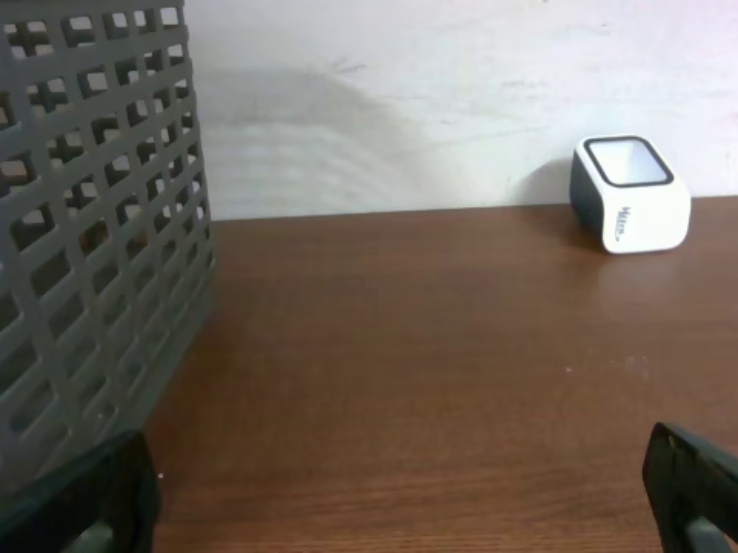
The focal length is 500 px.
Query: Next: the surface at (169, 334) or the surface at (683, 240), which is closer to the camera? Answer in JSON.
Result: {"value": "surface at (169, 334)"}
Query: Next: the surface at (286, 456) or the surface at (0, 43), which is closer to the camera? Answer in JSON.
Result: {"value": "surface at (0, 43)"}
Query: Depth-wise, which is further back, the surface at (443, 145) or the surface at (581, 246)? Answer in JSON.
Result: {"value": "surface at (443, 145)"}
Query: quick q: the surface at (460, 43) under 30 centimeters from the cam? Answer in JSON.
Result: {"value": false}
